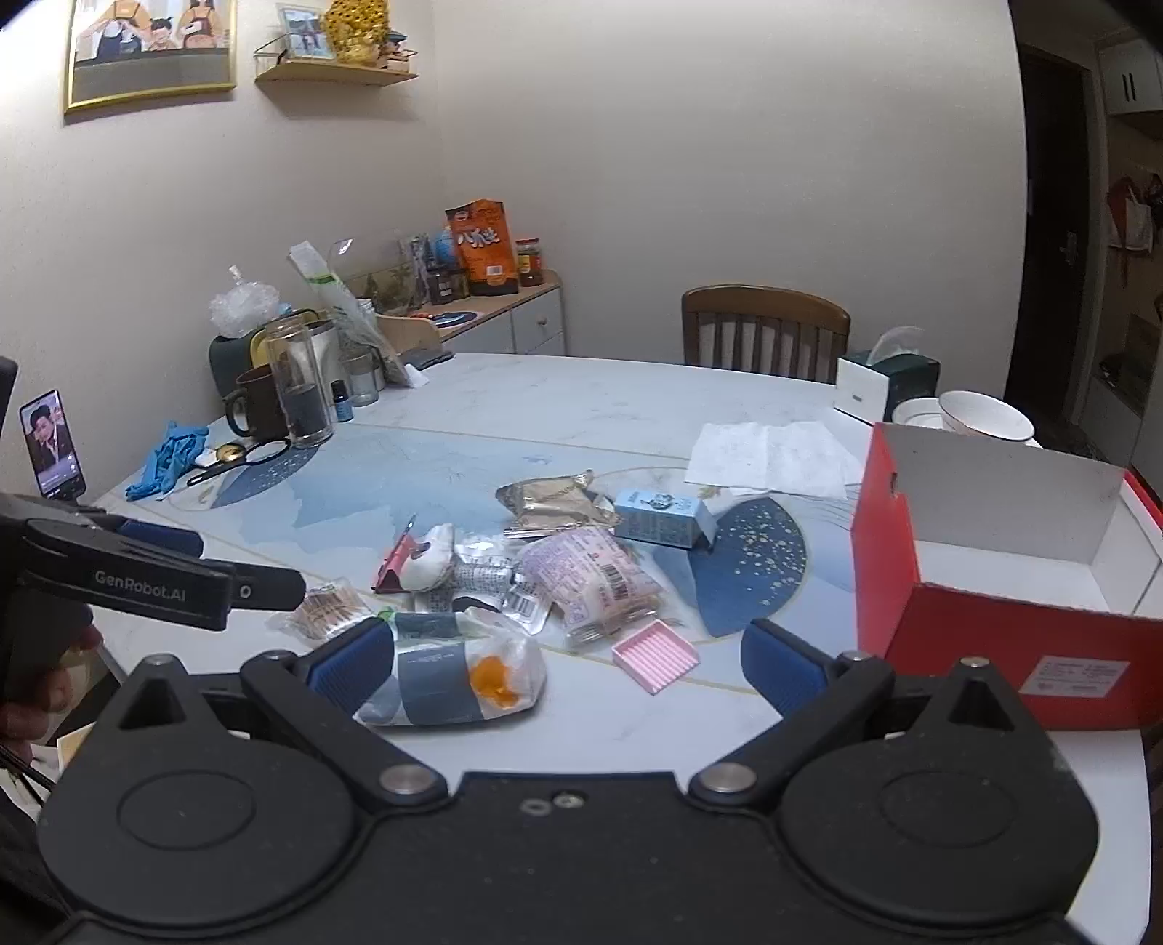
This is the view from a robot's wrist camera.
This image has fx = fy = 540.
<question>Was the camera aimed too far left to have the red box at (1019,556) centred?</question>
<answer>yes</answer>
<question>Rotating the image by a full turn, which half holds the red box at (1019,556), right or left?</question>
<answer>right</answer>
